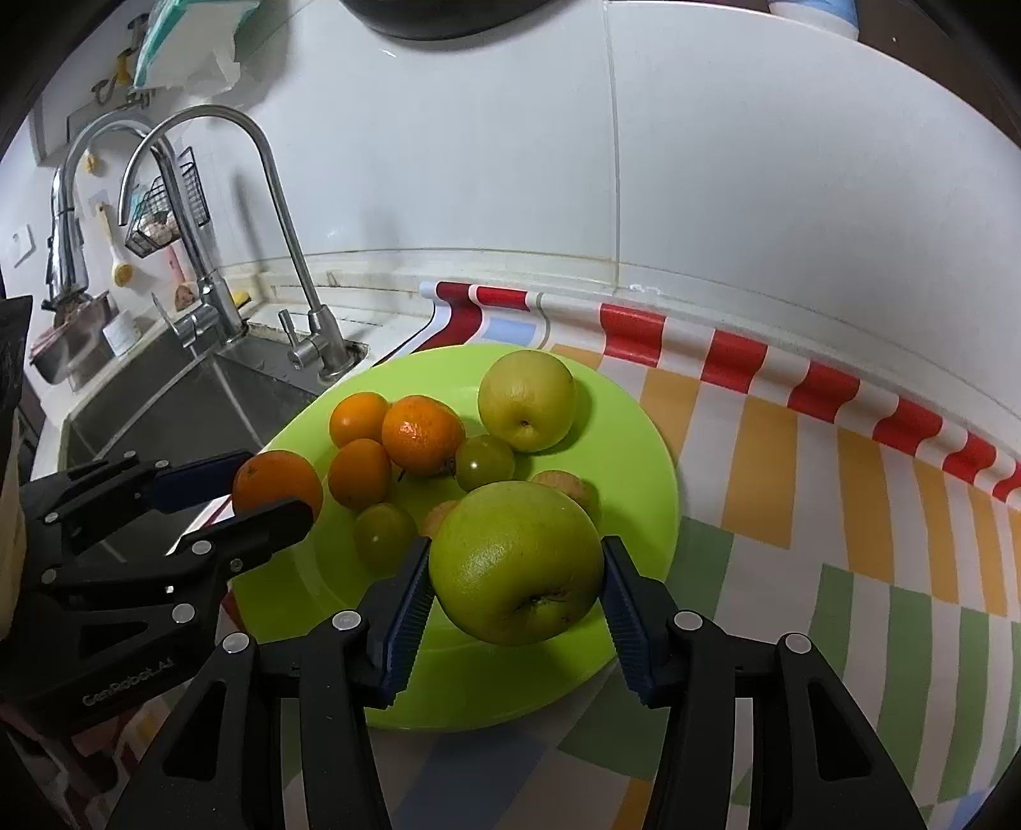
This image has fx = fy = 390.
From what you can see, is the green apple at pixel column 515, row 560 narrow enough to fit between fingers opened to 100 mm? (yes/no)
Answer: yes
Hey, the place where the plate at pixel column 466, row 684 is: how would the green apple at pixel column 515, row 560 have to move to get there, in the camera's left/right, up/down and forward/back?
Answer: 17 mm left; 55 mm down; 25 mm forward
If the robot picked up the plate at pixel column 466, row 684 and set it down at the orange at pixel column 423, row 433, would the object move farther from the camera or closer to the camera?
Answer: farther
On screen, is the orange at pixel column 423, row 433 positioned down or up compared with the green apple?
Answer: up
